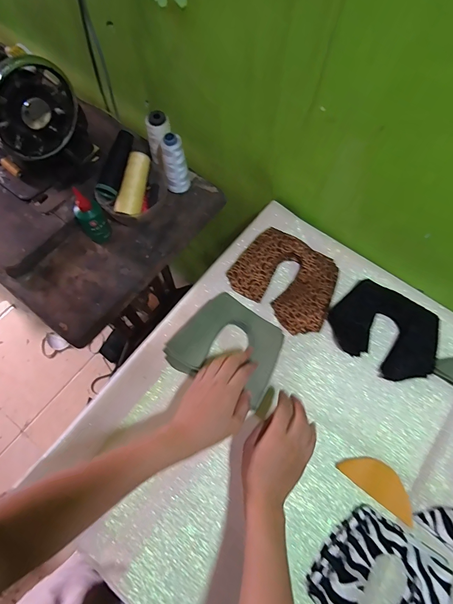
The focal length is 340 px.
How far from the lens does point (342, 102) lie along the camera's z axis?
0.413m

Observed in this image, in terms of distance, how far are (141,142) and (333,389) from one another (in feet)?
1.953

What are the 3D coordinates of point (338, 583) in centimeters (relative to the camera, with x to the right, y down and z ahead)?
(13.4, 33.8, 40.5)

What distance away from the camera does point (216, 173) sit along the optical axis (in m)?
0.766

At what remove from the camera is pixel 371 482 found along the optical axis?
0.456 metres

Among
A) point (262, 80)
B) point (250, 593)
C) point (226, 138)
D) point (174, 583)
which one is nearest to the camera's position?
point (250, 593)

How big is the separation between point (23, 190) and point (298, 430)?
616mm

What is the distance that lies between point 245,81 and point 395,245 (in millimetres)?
335

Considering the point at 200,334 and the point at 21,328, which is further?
the point at 21,328

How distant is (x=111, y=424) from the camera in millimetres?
488

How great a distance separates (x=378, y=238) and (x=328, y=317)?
149 mm

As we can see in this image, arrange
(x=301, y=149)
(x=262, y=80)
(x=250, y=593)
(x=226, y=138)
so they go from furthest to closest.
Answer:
(x=226, y=138)
(x=301, y=149)
(x=262, y=80)
(x=250, y=593)

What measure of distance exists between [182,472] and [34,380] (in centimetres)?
97.3

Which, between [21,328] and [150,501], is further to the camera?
[21,328]

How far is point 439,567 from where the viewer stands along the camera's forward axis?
41.4 cm

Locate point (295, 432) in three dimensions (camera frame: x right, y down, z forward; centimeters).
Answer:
(8.6, 16.2, 41.9)

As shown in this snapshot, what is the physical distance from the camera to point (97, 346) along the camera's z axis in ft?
4.061

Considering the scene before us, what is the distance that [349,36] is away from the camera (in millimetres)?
351

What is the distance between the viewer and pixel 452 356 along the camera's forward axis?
518 mm

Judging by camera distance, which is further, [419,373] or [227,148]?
[227,148]

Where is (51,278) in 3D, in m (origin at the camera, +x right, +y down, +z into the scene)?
(-0.298, -0.040, 0.573)

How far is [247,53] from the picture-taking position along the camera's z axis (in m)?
0.457

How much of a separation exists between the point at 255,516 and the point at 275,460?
62 mm
